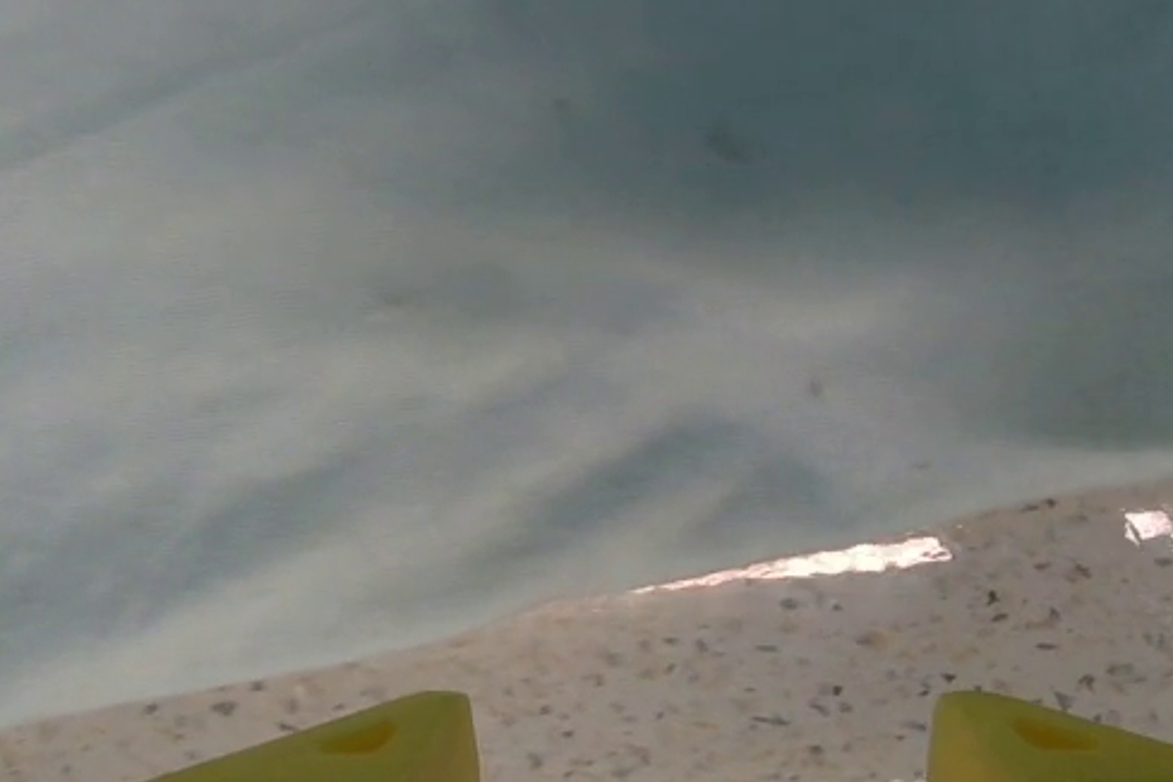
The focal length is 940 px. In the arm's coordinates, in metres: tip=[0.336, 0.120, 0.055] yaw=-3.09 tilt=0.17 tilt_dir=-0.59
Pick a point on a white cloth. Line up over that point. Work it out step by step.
White cloth: pixel (468, 212)
Spot straight below the gripper: (741, 518)
Error right in the picture ≈ -0.036 m
Error up in the picture ≈ 0.044 m
Picture right, in the arm's axes = (cos(yaw), sin(yaw)) = (cos(-3.09), sin(-3.09)) = (-0.999, -0.052)
Picture up, in the arm's axes = (-sin(yaw), cos(yaw)) = (0.052, -0.999)
Move = error right * picture right + error up * picture up = -0.036 * (-0.999, -0.052) + 0.044 * (0.052, -0.999) = (0.038, -0.042) m
Target = tip + move = (0.336, 0.120) + (0.038, -0.042) = (0.374, 0.078) m
Distance to move = sqrt(0.038^2 + (-0.042)^2) = 0.057 m
Already lined up (within 0.02 m)? 0.057 >= 0.02, so no
